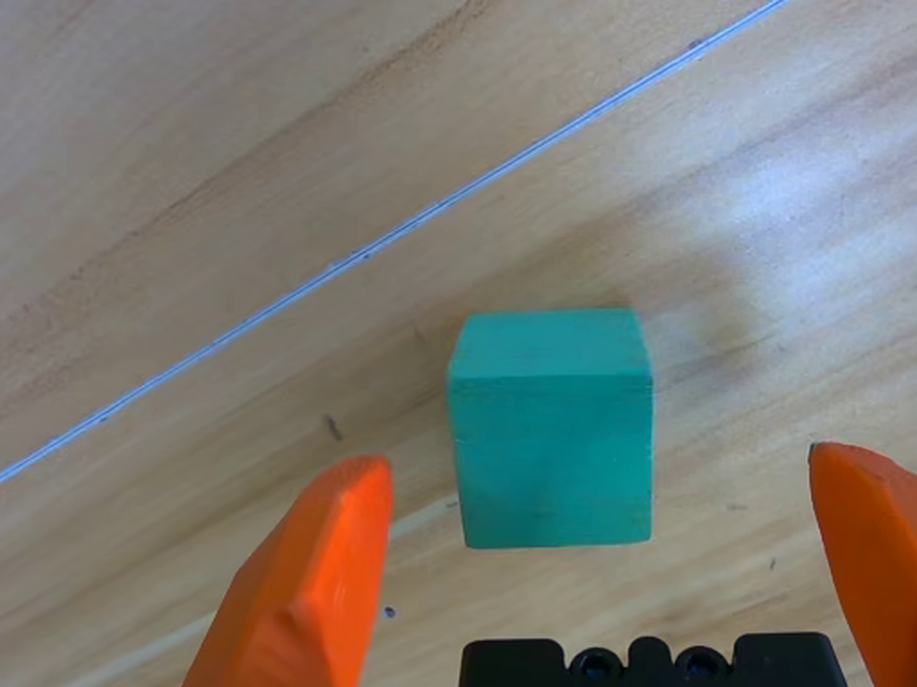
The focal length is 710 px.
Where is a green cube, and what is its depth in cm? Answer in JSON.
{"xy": [550, 386], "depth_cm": 13.5}
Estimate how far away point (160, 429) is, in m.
0.185
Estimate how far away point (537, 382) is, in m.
0.135
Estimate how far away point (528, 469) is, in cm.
14.3
